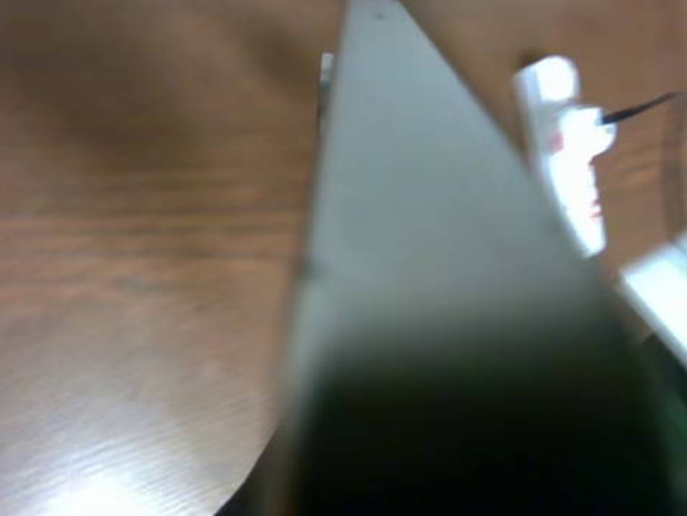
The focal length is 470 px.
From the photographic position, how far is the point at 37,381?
0.245m

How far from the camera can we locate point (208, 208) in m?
0.297

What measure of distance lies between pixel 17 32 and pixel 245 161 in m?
0.138

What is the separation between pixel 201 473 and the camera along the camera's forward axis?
0.936ft

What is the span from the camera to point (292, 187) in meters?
0.329

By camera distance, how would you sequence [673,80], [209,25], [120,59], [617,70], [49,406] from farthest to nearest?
1. [673,80]
2. [617,70]
3. [209,25]
4. [120,59]
5. [49,406]

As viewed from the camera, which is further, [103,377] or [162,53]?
[162,53]

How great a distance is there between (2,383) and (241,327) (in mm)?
128

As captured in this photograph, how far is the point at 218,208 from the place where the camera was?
0.300m

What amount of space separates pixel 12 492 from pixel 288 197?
227 mm

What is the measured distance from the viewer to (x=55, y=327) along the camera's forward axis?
0.821 feet

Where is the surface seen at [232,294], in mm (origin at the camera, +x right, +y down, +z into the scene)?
(-72, 24, 301)

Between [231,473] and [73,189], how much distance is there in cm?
19.5

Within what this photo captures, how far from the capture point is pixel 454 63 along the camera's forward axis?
420 mm

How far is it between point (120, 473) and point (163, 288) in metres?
0.107

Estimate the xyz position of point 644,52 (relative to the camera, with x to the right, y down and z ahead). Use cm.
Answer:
(40.2, -27.4, 61.0)

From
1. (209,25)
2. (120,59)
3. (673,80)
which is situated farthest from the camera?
(673,80)

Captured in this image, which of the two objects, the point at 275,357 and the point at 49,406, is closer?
the point at 49,406

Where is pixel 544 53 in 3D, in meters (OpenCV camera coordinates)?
(0.215, -0.218, 0.491)

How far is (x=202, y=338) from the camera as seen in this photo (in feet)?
0.951

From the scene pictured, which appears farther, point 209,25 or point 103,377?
point 209,25

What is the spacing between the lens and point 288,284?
0.322 metres

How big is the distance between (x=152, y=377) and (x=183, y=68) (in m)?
0.192
